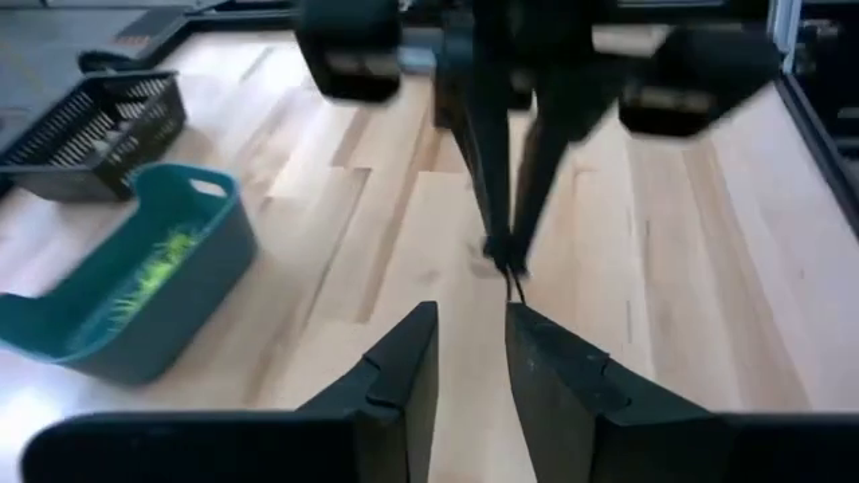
Where is the teal bin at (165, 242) left-right relative to the gripper fingers, and how far?
(1) left: 227 mm (2) right: 227 mm
(1) left: 227 mm

In the approach direction, what's the distance between the fingertips and the teal bin?
(1) 368 mm (2) 232 mm (3) 584 mm
(2) 232 mm

